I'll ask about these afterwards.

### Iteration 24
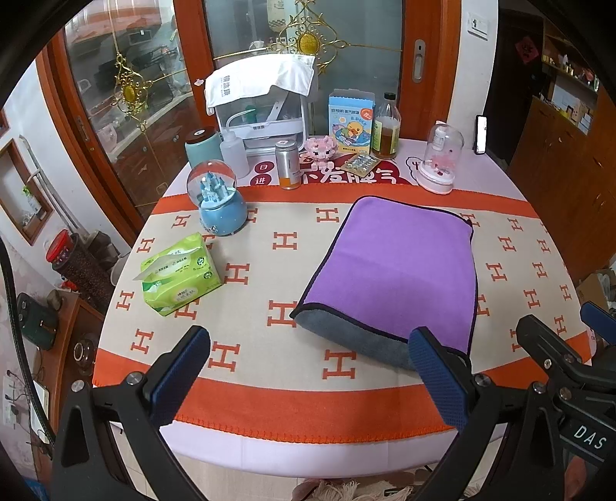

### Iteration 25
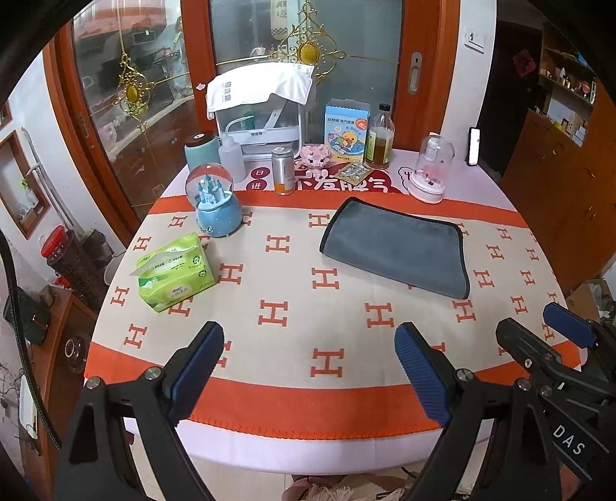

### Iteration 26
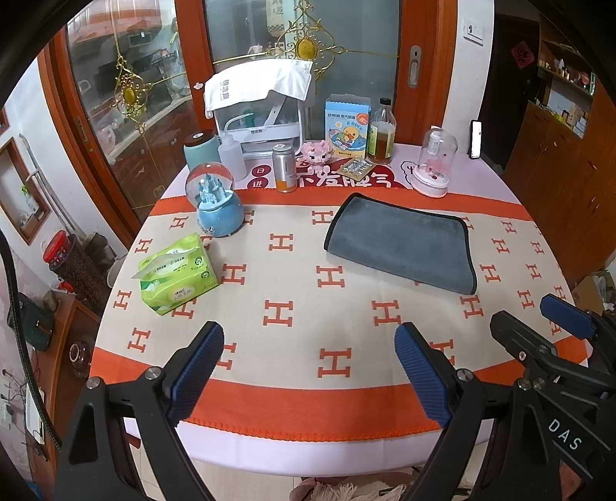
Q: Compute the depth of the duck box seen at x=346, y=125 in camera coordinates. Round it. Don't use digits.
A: Fifty-eight centimetres
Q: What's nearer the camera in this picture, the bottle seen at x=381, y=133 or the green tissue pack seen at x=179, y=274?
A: The green tissue pack
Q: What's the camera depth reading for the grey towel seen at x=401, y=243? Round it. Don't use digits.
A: Forty-three centimetres
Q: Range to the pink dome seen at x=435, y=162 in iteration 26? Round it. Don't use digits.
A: Forty-eight centimetres
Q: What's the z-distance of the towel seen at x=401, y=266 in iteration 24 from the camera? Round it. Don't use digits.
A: Forty centimetres
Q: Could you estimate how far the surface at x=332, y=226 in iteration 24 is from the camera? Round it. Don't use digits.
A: Forty-seven centimetres
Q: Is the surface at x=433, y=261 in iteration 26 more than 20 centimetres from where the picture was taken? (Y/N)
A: Y
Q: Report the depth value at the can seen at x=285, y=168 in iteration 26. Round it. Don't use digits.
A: Fifty-one centimetres
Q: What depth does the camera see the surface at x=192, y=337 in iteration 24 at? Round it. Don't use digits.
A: Ten centimetres
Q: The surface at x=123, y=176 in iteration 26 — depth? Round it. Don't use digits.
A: Eighty-nine centimetres
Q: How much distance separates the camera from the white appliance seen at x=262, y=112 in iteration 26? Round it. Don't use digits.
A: Fifty-five centimetres
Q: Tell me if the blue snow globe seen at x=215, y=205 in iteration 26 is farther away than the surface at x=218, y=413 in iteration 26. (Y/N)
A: Y
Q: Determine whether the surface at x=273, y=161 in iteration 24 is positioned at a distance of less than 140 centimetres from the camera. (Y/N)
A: Y
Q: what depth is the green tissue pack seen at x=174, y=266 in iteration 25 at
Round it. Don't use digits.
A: Thirty-six centimetres
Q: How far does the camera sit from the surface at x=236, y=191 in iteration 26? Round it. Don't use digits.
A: Fifty-seven centimetres
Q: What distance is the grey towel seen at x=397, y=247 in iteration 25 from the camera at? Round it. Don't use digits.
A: Forty-five centimetres
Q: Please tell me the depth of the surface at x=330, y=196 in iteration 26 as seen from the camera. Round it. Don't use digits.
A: Fifty-four centimetres
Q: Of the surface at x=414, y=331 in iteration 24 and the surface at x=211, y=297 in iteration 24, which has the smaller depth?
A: The surface at x=414, y=331 in iteration 24
